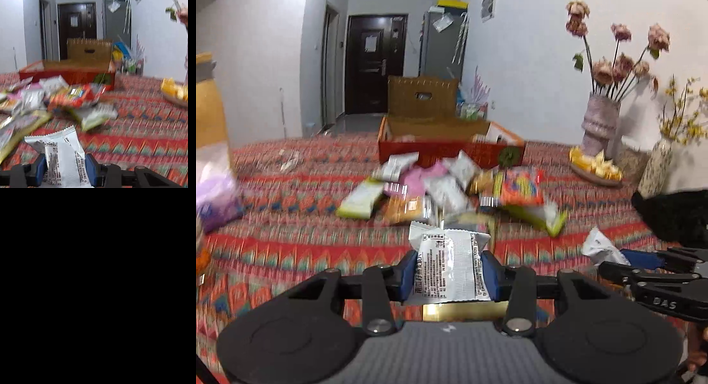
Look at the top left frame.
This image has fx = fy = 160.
I need to know if the striped tablecloth at (138,149) is closer than 0.12 meters to the camera. Reply YES or NO.
NO.
Compare the depth of pixel (158,103) and pixel (120,20); which is closer to the camera? Reply in plain English.
Looking at pixel (158,103) and pixel (120,20), the camera sits closer to pixel (158,103).
What distance is pixel (175,19) from the camera at? Measure in m. Round it. Reply in plain English.
Pixel (175,19) lies at roughly 0.6 meters from the camera.
Next, the distance between pixel (4,43) and the striped tablecloth at (138,149). Measure in m. Round it. Reply in plain English.
The distance from pixel (4,43) to the striped tablecloth at (138,149) is 3.1 meters.
